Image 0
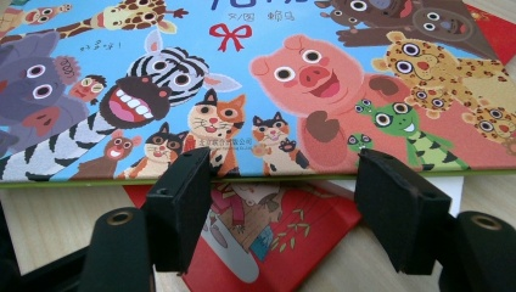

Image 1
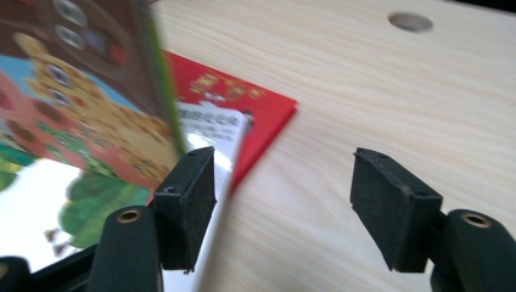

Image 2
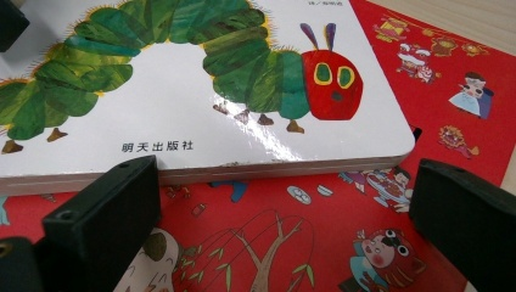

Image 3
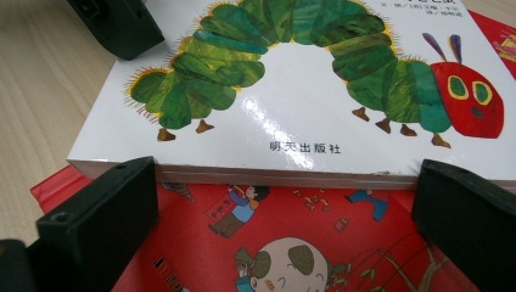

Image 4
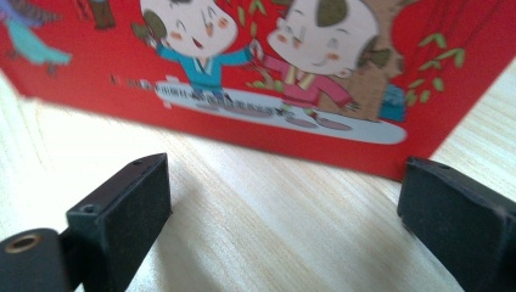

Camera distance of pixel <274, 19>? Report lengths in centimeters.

6.2

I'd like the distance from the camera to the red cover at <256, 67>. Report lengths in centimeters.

7.3

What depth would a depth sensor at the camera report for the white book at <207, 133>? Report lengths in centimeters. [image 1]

16.6

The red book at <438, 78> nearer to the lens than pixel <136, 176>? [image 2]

No

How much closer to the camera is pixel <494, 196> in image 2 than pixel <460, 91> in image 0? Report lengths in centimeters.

4.3

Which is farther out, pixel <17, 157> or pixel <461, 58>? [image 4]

pixel <17, 157>

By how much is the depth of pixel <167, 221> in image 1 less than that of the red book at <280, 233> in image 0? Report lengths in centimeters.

4.7

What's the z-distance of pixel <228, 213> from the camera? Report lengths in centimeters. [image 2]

9.2

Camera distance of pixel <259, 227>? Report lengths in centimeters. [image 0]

11.3

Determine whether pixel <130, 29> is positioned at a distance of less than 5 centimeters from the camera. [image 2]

No

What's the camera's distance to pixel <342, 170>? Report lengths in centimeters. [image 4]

10.6

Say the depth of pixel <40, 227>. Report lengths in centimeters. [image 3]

4.9

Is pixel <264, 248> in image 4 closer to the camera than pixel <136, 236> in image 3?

No

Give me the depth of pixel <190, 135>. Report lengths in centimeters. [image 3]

8.6

